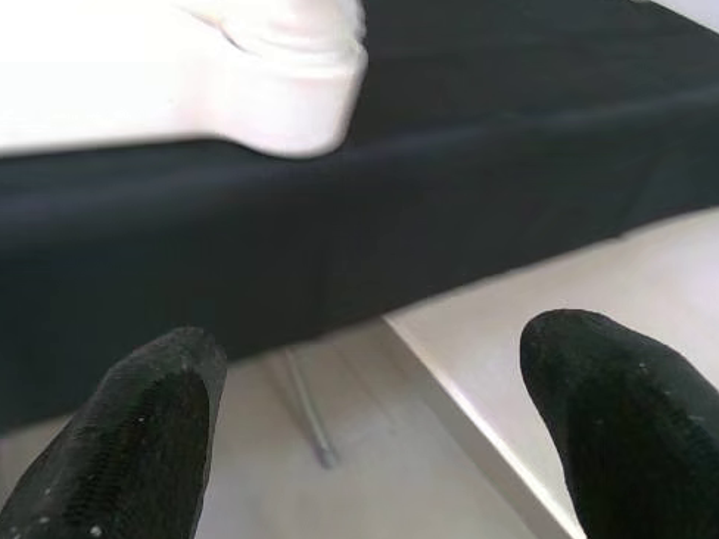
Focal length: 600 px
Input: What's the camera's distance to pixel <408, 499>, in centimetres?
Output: Its depth is about 85.1 centimetres.
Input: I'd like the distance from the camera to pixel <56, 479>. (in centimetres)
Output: Maybe 6.1 centimetres.
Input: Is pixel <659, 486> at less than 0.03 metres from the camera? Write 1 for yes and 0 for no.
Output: 0
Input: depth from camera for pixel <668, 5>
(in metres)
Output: About 0.549 metres from the camera.
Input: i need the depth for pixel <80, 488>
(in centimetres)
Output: Roughly 6.0 centimetres.
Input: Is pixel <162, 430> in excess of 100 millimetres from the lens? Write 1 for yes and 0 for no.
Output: 0
